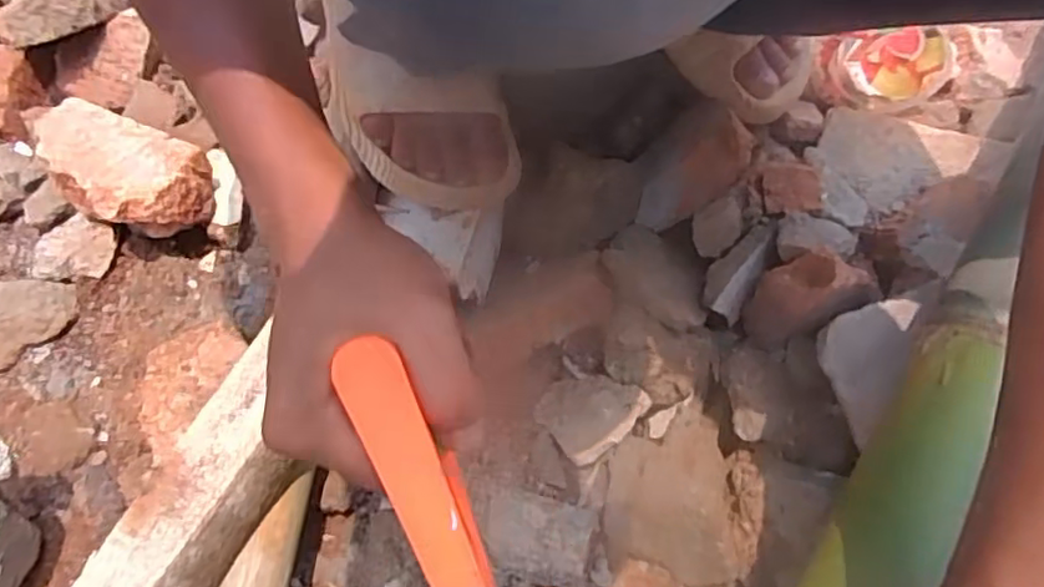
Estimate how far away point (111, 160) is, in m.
0.534
